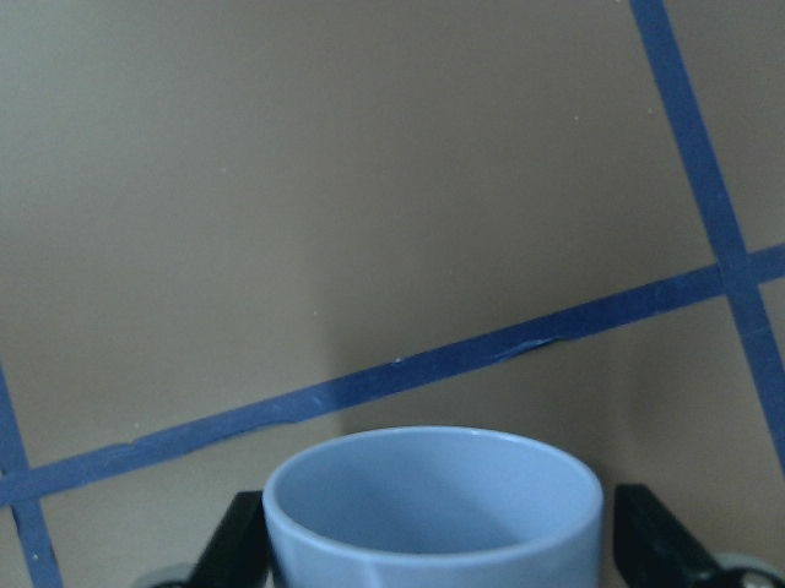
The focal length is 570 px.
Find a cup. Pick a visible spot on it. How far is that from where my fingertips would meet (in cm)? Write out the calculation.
Where the fingertips would meet: at (437, 500), depth ≈ 16.0 cm
Cup: at (405, 507), depth ≈ 16.3 cm
Ahead = object depth − fingertip depth = 16.3 − 16.0 = 0.3 cm
Right of the fingertips ≈ -0.9 cm
Down from the fingertips ≈ 0.3 cm
Distance = √(ahead² + right² + down²) = √(0.3² + (-0.9)² + 0.3²) = 1.0 cm
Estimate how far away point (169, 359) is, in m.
0.183
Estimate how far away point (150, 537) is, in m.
0.182
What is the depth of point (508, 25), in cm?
17.8
